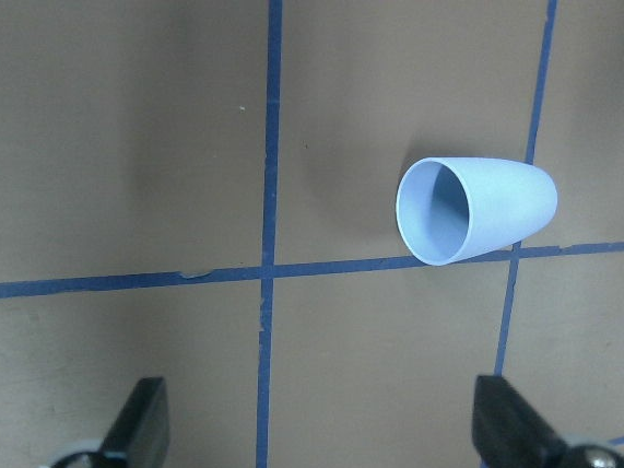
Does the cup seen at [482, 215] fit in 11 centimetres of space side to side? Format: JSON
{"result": true}
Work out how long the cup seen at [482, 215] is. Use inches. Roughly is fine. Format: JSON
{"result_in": 5}
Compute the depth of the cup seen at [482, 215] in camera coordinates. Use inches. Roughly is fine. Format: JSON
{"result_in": 14}
